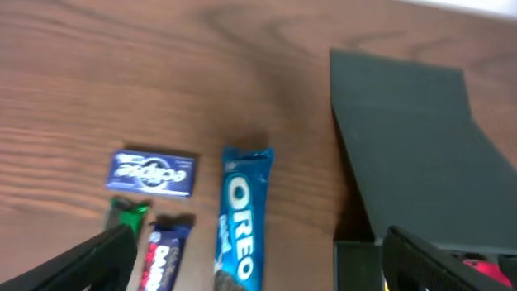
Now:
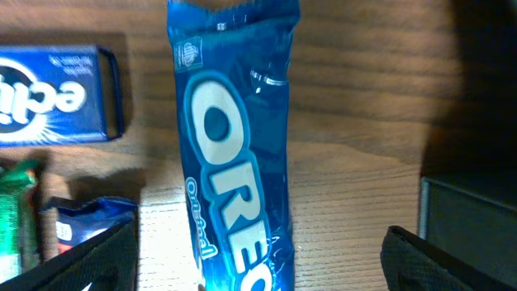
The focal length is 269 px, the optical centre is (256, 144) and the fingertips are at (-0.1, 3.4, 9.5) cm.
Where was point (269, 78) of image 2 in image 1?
[261, 178]
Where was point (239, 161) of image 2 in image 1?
[245, 208]
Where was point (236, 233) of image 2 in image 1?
[240, 240]
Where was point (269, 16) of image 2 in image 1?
[263, 157]
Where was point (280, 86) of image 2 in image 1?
[264, 182]
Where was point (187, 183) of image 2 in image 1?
[221, 218]
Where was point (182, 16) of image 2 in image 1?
[231, 152]
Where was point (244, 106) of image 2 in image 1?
[251, 187]
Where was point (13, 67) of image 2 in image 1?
[162, 161]
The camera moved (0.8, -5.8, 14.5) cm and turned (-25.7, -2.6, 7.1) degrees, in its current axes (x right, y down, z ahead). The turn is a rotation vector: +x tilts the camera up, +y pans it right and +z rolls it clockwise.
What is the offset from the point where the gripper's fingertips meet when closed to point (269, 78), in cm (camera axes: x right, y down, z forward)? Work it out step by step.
Same point in image 1: (261, 178)
Lens distortion: small
With the camera's turn undone = (261, 178) rotated by (25.7, 2.6, -7.1) degrees = (270, 53)
Shift in y = 53 − 78 = -25 px
Pixels from centre = 53 − 144 = -91 px
Depth = (focal length × move down − pixels from centre × move ahead) ÷ shift = (269 × (-5.8) − (-91) × 14.5) ÷ (-25) = (-1560.2 − (-1319.5)) ÷ (-25) = -240.7 ÷ (-25) = 9.6 cm
Right of the camera = (x − centre x) × depth ÷ focal length = (269 − 256) × 9.6 ÷ 269 = 0.5 cm
Down from the camera = (y − centre y) × depth ÷ focal length = (78 − 144) × 9.6 ÷ 269 = -2.4 cm
Offset = (right, down, depth) − fingertips = (0.5, -2.4, 9.6) − (-0.1, 3.4, 9.5) = (0.6, -5.8, 0.1) cm
Is that point where the fingertips would close? no
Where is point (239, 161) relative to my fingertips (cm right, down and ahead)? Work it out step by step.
Same point in image 1: (245, 208)
Lens distortion: small
With the camera's turn undone = (245, 208) rotated by (25.7, 2.6, -7.1) degrees = (258, 86)
Shift in y = 86 − 161 = -75 px
Pixels from centre = 86 − 144 = -58 px
Depth = (focal length × move down − pixels from centre × move ahead) ÷ shift = (269 × (-5.8) − (-58) × 14.5) ÷ (-75) = (-1560.2 − (-841)) ÷ (-75) = -719.2 ÷ (-75) = 9.6 cm
Right of the camera = (x − centre x) × depth ÷ focal length = (239 − 256) × 9.6 ÷ 269 = -0.6 cm
Down from the camera = (y − centre y) × depth ÷ focal length = (161 − 144) × 9.6 ÷ 269 = 0.6 cm
Offset = (right, down, depth) − fingertips = (-0.6, 0.6, 9.6) − (-0.1, 3.4, 9.5) = (-0.5, -2.8, 0.1) cm
Is that point where the fingertips would close? no
